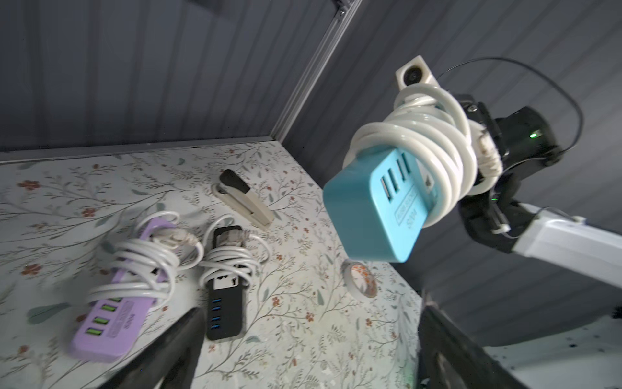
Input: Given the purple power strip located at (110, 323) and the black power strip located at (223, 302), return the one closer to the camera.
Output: The purple power strip is the nearer one.
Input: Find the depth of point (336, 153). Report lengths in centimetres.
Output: Depth: 75.1cm.
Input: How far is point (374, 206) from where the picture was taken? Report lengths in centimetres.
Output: Depth: 9.8cm.
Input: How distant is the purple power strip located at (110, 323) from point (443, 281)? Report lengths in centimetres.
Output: About 77.3cm, straight-line.
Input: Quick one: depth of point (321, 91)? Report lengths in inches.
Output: It's 28.7in away.
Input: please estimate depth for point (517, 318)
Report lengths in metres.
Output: 0.598m, roughly.
